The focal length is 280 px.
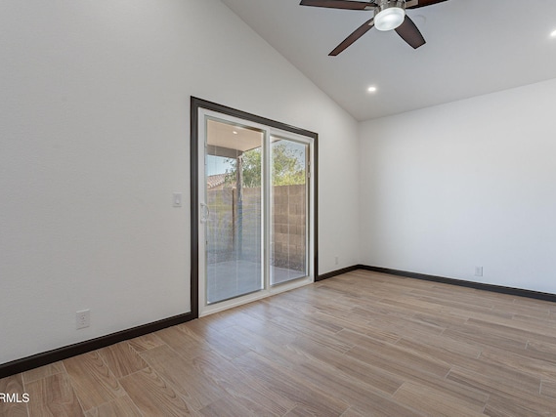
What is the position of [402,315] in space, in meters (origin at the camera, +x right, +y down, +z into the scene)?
(1.26, 1.09, 2.91)

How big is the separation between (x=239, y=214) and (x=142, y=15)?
208cm

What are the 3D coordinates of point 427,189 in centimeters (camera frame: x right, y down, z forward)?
(226, -28, 433)

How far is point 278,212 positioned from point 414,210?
2.22 metres

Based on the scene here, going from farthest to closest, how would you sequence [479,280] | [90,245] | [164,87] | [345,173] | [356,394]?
[345,173], [479,280], [164,87], [90,245], [356,394]

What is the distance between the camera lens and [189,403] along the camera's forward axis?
159cm

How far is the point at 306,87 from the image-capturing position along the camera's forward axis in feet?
13.3

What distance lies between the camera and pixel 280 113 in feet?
12.1

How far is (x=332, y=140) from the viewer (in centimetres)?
452

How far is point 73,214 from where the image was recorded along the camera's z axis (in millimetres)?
2077

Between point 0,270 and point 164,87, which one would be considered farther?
point 164,87

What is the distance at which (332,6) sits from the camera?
2187 mm

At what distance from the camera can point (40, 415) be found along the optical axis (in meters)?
1.48

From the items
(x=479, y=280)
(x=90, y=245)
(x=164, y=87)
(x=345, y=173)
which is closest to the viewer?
(x=90, y=245)

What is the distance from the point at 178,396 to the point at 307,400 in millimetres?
753

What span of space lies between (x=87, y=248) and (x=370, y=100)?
4.11 m

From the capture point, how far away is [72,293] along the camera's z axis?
2069mm

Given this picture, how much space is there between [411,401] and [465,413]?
0.26m

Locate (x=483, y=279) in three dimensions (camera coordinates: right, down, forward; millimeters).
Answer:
(2750, 954, 3852)

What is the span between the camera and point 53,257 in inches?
78.2

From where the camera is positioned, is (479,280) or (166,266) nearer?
(166,266)

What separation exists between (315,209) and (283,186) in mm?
647
